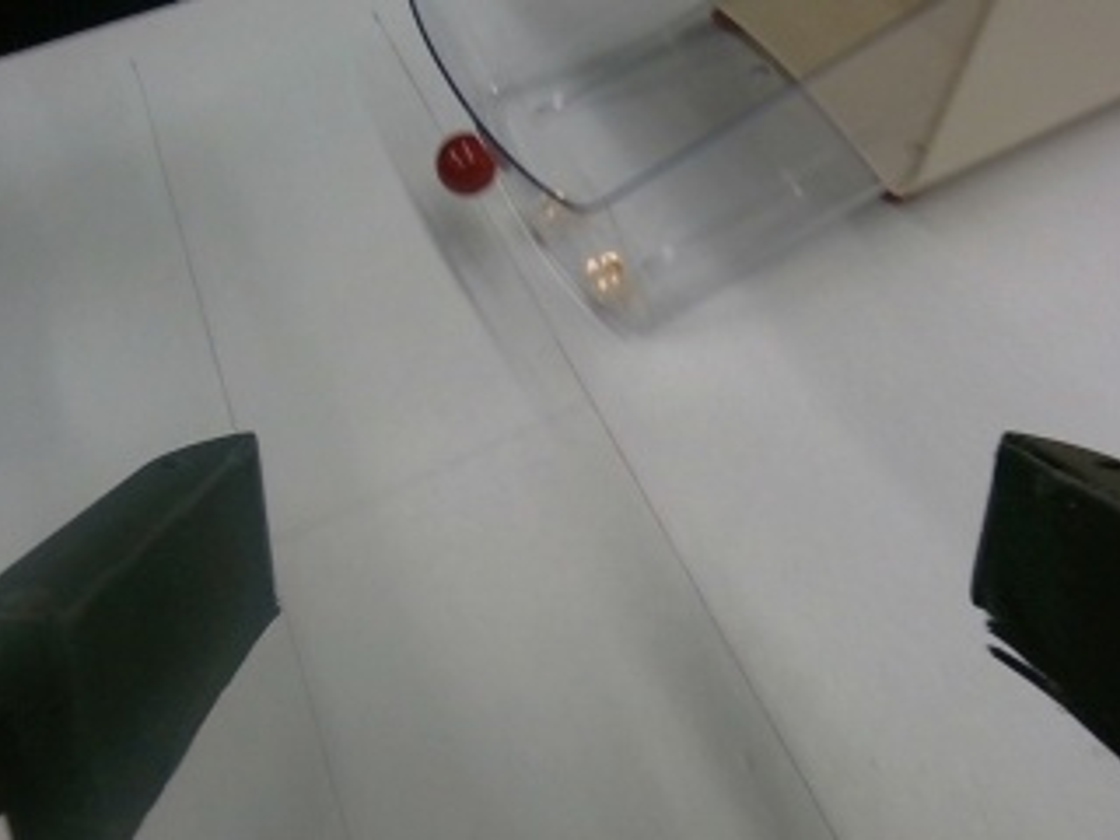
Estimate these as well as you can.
**Give your best guess for how wide the red knob at (463, 162) is.
[A] 1.7 centimeters
[B] 3.2 centimeters**
A

